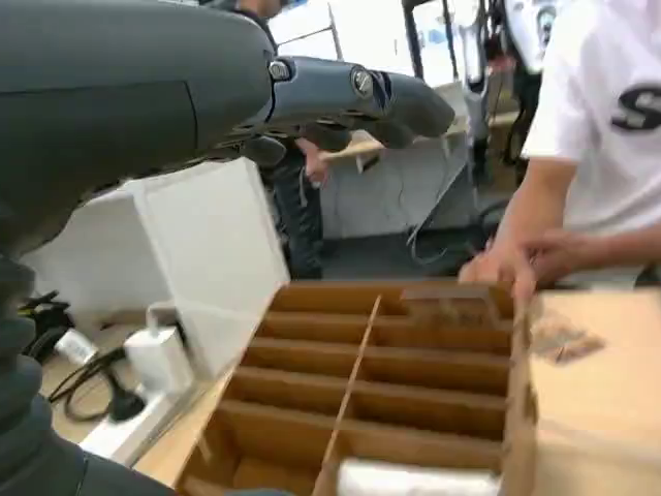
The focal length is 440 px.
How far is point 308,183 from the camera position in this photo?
6.436ft

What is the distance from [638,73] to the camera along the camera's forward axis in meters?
0.613

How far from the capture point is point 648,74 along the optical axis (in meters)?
0.608

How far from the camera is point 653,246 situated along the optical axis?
1.879 feet

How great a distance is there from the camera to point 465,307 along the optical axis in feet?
0.914

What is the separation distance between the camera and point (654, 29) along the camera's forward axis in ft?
1.937

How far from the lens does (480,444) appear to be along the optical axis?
0.778 ft

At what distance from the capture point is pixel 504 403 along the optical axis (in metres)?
0.248
